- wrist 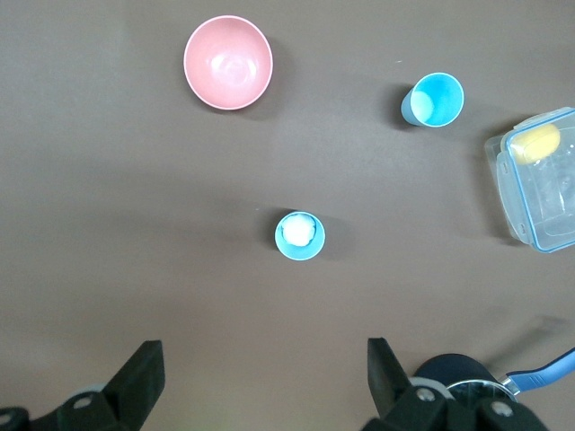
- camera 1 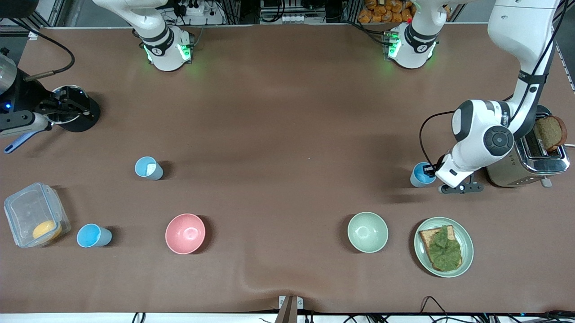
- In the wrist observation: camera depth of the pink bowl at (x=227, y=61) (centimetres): 55.3
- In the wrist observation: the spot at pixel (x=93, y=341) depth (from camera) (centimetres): 65.8
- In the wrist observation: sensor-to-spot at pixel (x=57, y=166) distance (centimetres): 59.6
